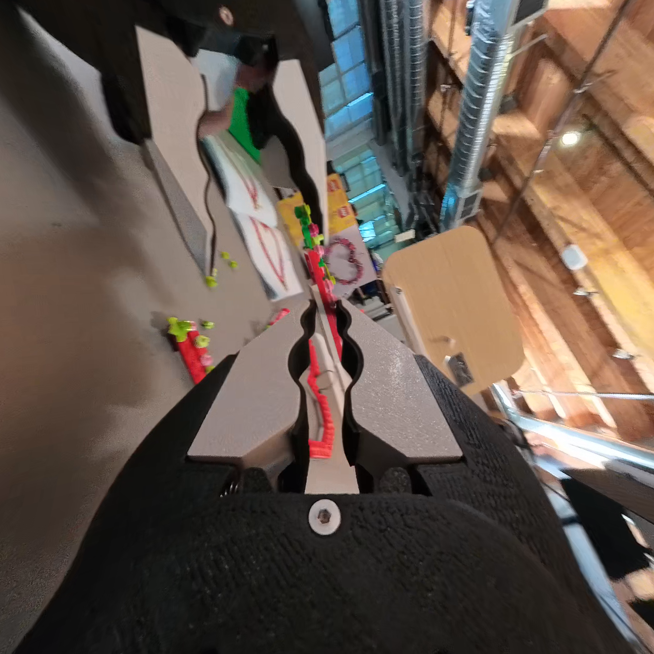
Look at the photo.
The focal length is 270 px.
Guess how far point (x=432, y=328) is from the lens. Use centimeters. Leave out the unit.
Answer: 57.2
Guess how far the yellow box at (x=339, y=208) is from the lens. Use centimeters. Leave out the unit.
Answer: 57.3
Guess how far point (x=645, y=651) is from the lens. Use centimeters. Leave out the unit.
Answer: 412.0
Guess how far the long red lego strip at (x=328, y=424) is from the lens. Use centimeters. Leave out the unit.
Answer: 33.7
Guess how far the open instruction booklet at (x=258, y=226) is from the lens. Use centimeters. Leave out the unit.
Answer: 39.1
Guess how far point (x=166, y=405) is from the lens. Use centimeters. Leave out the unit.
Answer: 14.8
